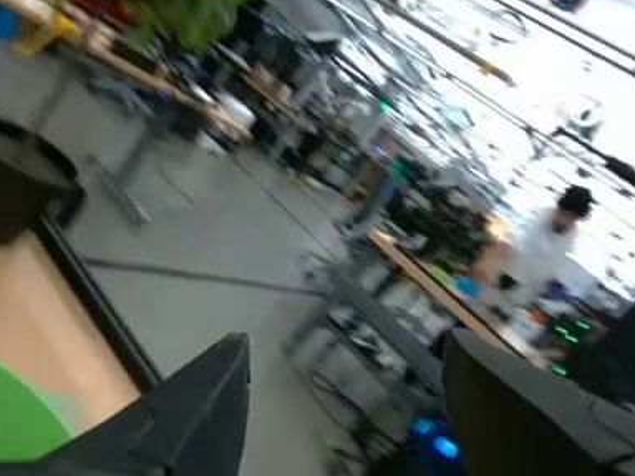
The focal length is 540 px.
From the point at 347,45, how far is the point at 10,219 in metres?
4.789

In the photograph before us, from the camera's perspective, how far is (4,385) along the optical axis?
164 mm

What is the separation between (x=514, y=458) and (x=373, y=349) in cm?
287.7

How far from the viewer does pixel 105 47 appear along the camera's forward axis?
2.272 m

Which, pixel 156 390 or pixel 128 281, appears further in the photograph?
pixel 128 281

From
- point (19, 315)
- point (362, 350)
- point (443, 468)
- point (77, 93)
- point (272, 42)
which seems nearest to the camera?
point (19, 315)

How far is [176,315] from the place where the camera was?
2.400 metres

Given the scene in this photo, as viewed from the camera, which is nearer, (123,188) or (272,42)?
(123,188)

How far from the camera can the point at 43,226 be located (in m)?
0.599

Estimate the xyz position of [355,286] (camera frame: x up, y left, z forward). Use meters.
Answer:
(-0.259, -0.198, 2.856)

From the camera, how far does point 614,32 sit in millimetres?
3763

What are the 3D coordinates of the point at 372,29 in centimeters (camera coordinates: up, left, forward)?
(187.3, -48.2, 488.4)

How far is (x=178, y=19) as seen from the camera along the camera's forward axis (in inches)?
19.22

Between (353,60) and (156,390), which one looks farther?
(353,60)

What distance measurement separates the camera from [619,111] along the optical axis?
3.820 metres

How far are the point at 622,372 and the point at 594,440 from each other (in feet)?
10.059

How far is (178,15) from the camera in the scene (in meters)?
0.485

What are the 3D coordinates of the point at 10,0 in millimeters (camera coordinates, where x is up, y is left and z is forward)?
(858, 1112, 1886)

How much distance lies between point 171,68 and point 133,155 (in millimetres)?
598

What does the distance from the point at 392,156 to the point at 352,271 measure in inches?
86.02

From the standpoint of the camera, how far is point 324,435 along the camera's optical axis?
2395 millimetres

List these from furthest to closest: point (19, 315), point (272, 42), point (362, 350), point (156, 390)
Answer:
1. point (272, 42)
2. point (362, 350)
3. point (19, 315)
4. point (156, 390)

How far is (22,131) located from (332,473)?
1.989 m
